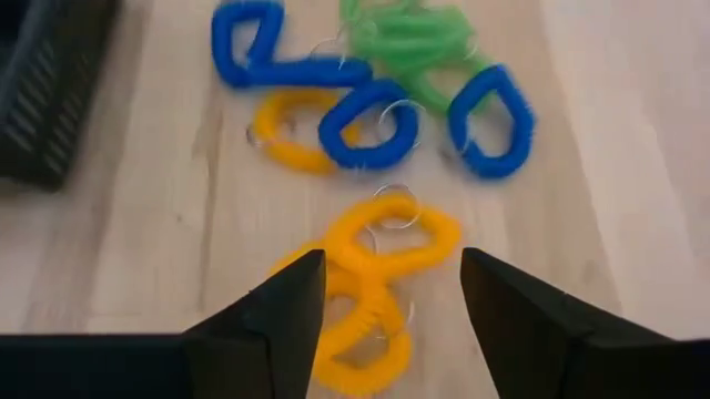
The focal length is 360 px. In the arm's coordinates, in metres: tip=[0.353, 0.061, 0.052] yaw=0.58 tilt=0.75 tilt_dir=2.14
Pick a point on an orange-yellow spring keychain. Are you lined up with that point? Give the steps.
Orange-yellow spring keychain: pixel (361, 269)
Spot straight below the gripper: (379, 285)
Offset right in the image ~ -0.008 m
Offset up in the image ~ 0.005 m
Image right, in the arm's axes = (cos(yaw), sin(yaw)) = (cos(0.58), sin(0.58)) = (0.836, 0.548)
Image up, in the arm's axes = (-sin(yaw), cos(yaw)) = (-0.548, 0.836)
Move = offset right * image right + offset up * image up = -0.008 * (0.836, 0.548) + 0.005 * (-0.548, 0.836) = (-0.009, 0.000) m
Goal = tip + move = (0.353, 0.061) + (-0.009, 0.000) = (0.344, 0.061) m
Distance to move = sqrt((-0.009)**2 + 0.000**2) = 0.009 m
Lined up (within 0.02 m)? 0.009 < 0.02, so yes
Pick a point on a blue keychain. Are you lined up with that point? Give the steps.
Blue keychain: pixel (489, 166)
Spot straight below the gripper: (379, 285)
Offset right in the image ~ 0.056 m
Offset up in the image ~ 0.058 m
Image right, in the arm's axes = (cos(yaw), sin(yaw)) = (cos(0.58), sin(0.58)) = (0.836, 0.548)
Image up, in the arm's axes = (-sin(yaw), cos(yaw)) = (-0.548, 0.836)
Move = offset right * image right + offset up * image up = 0.056 * (0.836, 0.548) + 0.058 * (-0.548, 0.836) = (0.015, 0.079) m
Goal = tip + move = (0.353, 0.061) + (0.015, 0.079) = (0.368, 0.140) m
Distance to move = sqrt(0.015**2 + 0.079**2) = 0.080 m
Lined up (within 0.02 m)? 0.080 >= 0.02, so no
